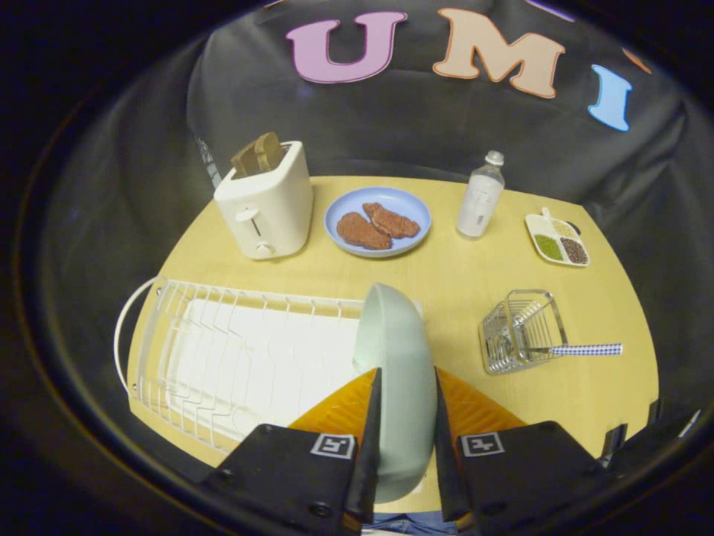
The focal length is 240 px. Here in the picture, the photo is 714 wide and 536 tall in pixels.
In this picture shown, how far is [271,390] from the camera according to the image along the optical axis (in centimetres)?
26.6

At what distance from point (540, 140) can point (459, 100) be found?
27.0cm

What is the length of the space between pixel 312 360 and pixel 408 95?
696 mm

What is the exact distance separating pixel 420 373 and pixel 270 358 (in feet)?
0.857

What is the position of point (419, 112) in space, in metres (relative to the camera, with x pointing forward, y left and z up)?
(0.513, -0.137, 0.482)

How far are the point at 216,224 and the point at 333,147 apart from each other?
1.354ft

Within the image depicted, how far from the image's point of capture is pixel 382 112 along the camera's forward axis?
1.746 ft

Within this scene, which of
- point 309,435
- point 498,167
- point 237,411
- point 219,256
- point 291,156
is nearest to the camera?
point 309,435

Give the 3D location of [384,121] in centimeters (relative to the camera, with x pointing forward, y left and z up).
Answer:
(55.7, -4.7, 46.3)

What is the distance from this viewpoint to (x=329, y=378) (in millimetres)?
275

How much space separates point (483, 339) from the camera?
28.5cm

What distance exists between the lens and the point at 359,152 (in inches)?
26.01

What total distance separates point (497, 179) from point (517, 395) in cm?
37.8

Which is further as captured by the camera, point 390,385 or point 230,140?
point 230,140

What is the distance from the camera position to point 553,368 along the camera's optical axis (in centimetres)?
24.5

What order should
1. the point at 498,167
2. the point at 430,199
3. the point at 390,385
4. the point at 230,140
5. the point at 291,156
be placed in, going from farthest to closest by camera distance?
the point at 230,140 > the point at 430,199 > the point at 291,156 > the point at 498,167 > the point at 390,385

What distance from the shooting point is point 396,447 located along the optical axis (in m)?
0.066

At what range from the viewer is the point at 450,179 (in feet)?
2.202

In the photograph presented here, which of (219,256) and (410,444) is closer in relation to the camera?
(410,444)

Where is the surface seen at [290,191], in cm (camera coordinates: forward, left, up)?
(35.8, 11.0, 13.5)

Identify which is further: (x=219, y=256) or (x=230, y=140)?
(x=230, y=140)

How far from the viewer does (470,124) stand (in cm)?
50.3

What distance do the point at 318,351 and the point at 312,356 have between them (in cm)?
1.3
